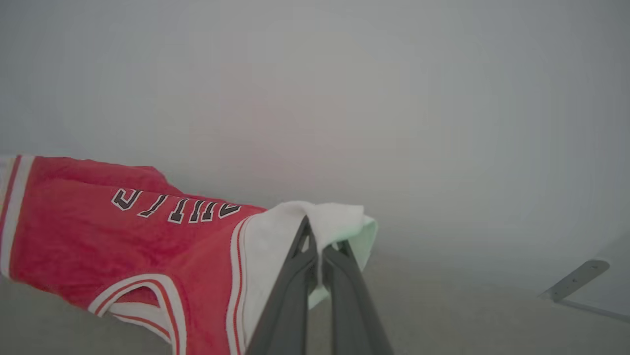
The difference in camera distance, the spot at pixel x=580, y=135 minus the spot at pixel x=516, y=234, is -0.13 m.
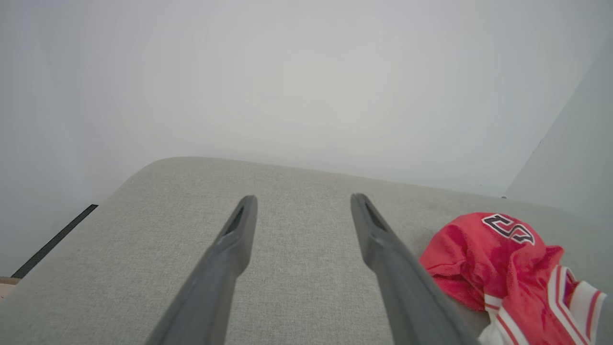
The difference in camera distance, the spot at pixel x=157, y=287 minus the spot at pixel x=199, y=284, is 0.18 m.
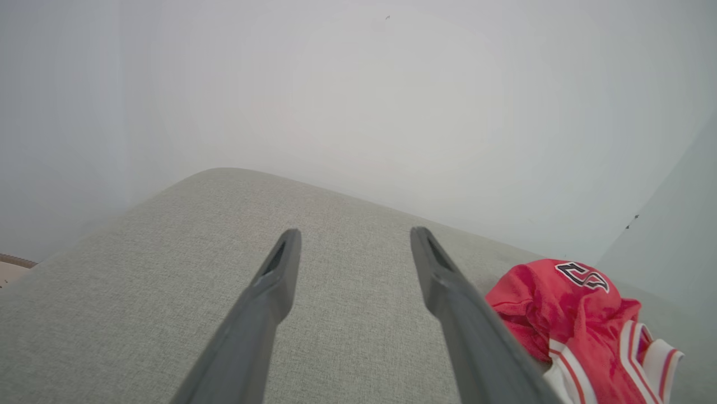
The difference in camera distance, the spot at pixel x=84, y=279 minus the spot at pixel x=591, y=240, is -0.52 m.
